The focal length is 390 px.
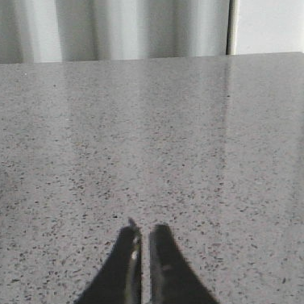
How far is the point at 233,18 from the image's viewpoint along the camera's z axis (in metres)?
0.640

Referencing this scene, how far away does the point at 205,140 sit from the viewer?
368 millimetres

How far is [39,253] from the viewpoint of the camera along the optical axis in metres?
0.233

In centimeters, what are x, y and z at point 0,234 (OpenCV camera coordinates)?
(-9.6, 5.2, 24.8)

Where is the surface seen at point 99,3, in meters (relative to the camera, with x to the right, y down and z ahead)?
(-0.084, -0.239, 0.631)

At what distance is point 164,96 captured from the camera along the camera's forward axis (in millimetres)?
482

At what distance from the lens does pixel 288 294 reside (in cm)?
20.4

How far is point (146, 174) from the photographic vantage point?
0.313 m

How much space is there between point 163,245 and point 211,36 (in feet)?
1.945

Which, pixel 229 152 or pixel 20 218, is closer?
pixel 20 218

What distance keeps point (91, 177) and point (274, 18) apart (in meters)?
0.465

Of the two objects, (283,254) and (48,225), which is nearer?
(283,254)

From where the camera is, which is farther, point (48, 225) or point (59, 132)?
point (59, 132)

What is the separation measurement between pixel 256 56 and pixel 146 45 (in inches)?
7.07

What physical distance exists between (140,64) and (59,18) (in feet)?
0.483

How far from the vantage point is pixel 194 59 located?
642 millimetres

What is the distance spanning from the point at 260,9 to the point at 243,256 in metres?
0.502

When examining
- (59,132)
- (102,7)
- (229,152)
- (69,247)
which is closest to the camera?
(69,247)

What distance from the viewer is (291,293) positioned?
0.205 metres

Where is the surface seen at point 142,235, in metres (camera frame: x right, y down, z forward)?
(-0.003, 0.022, 0.105)

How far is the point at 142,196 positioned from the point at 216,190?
54 millimetres

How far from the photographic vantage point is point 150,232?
10.7 centimetres

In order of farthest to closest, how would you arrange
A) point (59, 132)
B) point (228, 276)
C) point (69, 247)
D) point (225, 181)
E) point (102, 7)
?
point (102, 7) > point (59, 132) > point (225, 181) > point (69, 247) > point (228, 276)
